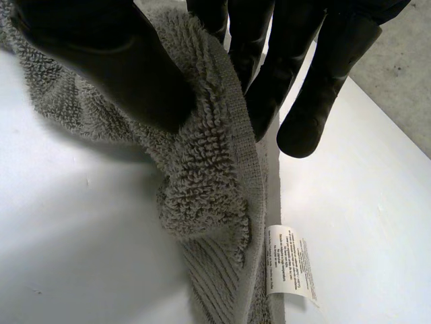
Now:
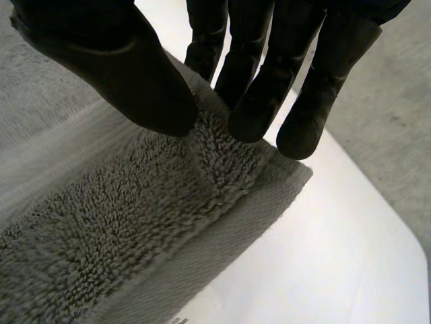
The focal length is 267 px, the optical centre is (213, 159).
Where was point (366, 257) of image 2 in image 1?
out of view
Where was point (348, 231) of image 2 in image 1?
out of view
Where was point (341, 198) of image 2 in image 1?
out of view
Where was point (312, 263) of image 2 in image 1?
out of view
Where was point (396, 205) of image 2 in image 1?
out of view
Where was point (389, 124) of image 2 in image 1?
out of view
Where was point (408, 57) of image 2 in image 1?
out of view
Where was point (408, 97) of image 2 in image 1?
out of view
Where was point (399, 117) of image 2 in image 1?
out of view
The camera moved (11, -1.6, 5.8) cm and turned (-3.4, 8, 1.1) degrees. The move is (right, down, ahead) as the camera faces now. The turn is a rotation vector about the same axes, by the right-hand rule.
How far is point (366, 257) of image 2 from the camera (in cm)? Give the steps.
Match in image 1: out of view, so can't triangulate
Estimated depth ≈ 36.2 cm
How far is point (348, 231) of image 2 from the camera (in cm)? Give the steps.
Match in image 1: out of view, so can't triangulate
Estimated depth ≈ 36.6 cm
